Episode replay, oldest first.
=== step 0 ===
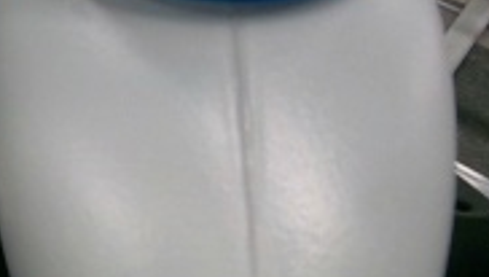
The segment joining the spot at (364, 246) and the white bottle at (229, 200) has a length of 1.6 cm.
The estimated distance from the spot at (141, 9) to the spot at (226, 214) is 2.7 cm.
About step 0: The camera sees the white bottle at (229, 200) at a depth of 6.5 cm.
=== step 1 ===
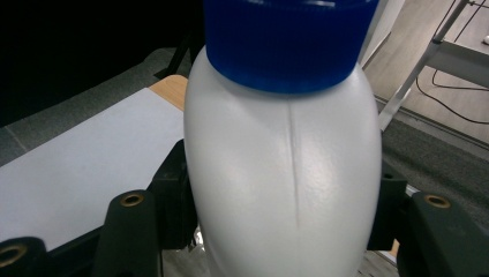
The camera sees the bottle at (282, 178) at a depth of 6.3 cm.
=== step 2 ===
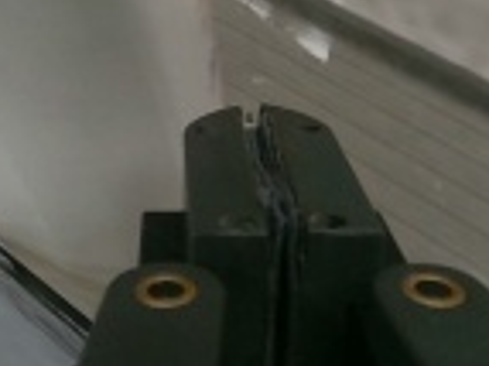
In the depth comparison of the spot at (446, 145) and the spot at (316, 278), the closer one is the spot at (316, 278).
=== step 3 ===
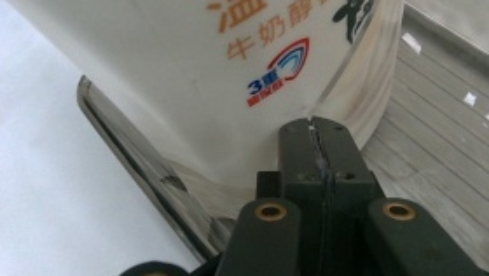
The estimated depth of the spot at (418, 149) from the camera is 16.2 cm.
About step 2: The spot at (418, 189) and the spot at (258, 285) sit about 15.7 cm from each other.
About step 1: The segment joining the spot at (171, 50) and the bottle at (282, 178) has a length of 183.1 cm.
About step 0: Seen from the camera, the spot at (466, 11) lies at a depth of 160.4 cm.
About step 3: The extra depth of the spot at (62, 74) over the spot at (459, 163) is 7.2 cm.
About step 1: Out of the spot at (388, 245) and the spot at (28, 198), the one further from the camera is the spot at (28, 198).
